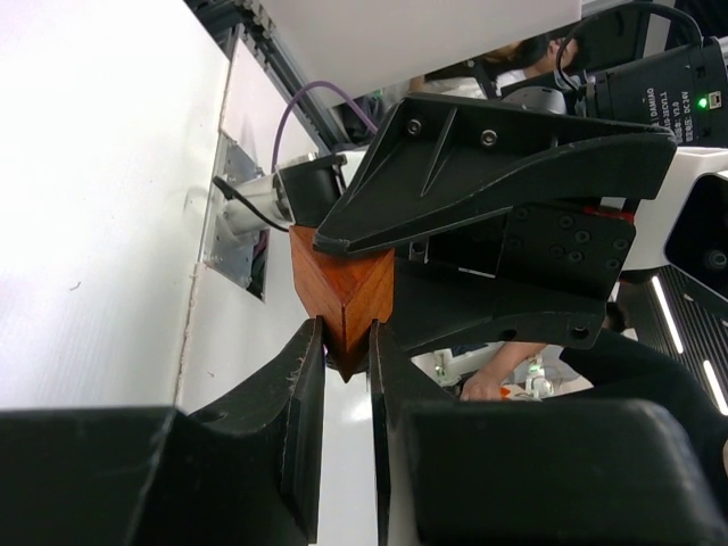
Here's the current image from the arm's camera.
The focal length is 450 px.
**Please estimate how far the point at (x=242, y=405) lies from the reddish-brown wood block located at (x=342, y=290).
A: 3.8 in
B: 0.7 in
C: 2.2 in
D: 1.3 in**
C: 2.2 in

**How far apart are the point at (x=670, y=102) and the point at (x=253, y=164) in real space, point to point?
A: 36.0 in
B: 22.4 in**
B: 22.4 in

**From this vantage point, how far off is the reddish-brown wood block located at (x=342, y=290)?
A: 5.0 in
B: 7.9 in**
A: 5.0 in

**is the point at (x=393, y=79) nearer to camera compared to the point at (x=670, y=102)
A: No
B: Yes**
A: No

**Compare the point at (x=63, y=325) with the point at (x=242, y=405): which one is closer to the camera?
A: the point at (x=63, y=325)
B: the point at (x=242, y=405)**
B: the point at (x=242, y=405)

**Need depth of the point at (x=544, y=233) from the camera.
A: 7.6 in
B: 12.2 in**
A: 7.6 in

